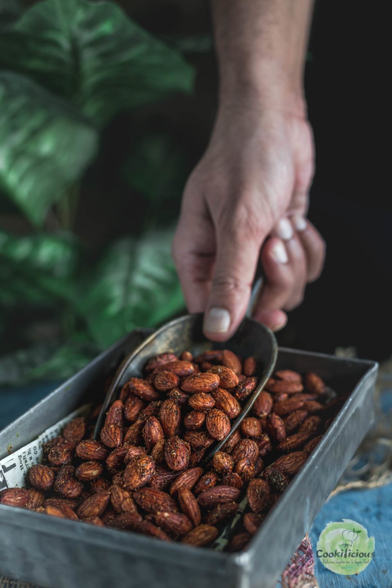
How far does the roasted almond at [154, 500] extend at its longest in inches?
around 0.8in
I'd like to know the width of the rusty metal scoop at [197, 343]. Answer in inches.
around 3.2in
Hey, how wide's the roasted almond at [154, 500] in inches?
around 0.4in
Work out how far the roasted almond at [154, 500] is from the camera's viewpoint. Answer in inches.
around 14.7in
